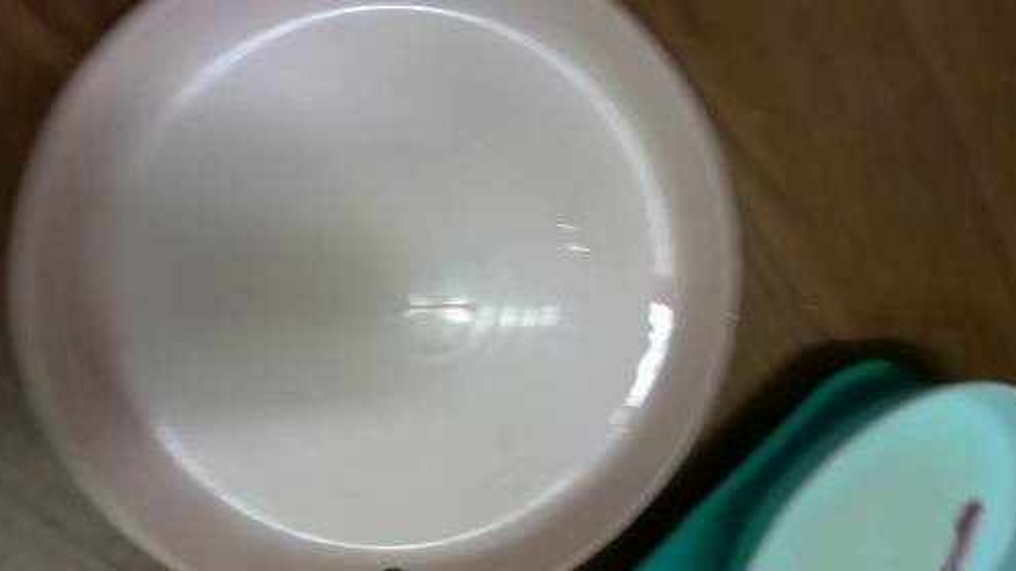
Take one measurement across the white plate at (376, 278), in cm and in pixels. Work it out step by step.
Physical span ≈ 19.2 cm
Edges: (15, 309), (731, 309)
Span in pixels = 731 − 15 = 716 px
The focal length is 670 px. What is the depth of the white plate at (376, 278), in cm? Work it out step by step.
Depth = focal length × physical span ÷ span in pixels = 670 × 19.2 ÷ 716 = 18.0 cm
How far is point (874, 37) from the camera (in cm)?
23.7
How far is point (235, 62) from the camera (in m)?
0.15
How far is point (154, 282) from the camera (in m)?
0.16
